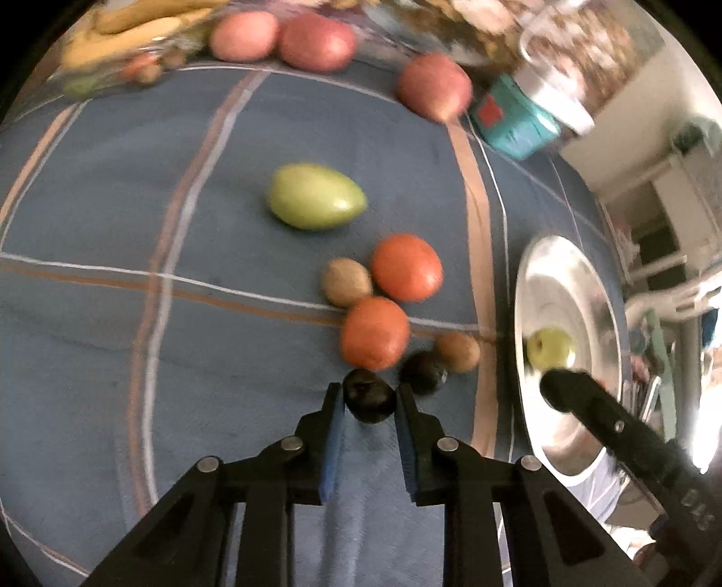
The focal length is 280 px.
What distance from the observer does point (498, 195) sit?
0.750 ft

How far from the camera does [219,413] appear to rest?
11.8 cm

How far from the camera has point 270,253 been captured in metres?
0.145

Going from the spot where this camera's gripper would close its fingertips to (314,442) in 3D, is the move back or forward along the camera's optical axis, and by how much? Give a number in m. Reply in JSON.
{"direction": "back", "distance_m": 0.053}

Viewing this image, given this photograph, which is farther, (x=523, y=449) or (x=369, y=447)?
(x=523, y=449)

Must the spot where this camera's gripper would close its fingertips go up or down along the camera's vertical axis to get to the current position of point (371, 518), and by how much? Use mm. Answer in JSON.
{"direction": "down", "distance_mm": 82}

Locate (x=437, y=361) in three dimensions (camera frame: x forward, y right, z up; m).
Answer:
(0.147, 0.040, -0.024)

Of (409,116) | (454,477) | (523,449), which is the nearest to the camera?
(454,477)

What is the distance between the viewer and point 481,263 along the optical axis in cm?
19.8

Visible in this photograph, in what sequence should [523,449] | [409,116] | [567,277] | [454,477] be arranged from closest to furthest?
[454,477]
[523,449]
[409,116]
[567,277]

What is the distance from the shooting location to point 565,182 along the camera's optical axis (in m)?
0.345

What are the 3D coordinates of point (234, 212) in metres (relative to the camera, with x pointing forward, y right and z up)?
(0.141, -0.076, 0.061)

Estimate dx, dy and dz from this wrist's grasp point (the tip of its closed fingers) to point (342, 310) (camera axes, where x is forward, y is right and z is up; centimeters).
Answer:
(2.2, -1.2, 3.8)

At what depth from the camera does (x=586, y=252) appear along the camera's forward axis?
1.003 ft

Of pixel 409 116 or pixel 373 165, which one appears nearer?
pixel 373 165

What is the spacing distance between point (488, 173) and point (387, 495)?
0.291 metres

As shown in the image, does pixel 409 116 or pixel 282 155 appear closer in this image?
pixel 282 155

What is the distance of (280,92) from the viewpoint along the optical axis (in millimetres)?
171

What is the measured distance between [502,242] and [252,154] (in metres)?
0.209

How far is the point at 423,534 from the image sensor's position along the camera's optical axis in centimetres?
13.8

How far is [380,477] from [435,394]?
60mm

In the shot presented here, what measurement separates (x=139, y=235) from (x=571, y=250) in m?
0.361

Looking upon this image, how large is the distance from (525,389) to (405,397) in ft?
0.325

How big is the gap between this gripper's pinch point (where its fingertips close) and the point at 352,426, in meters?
0.027

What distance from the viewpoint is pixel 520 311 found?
0.534 feet

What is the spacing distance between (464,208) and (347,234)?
10.7cm

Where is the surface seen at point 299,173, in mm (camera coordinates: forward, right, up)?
(127, -34, 74)
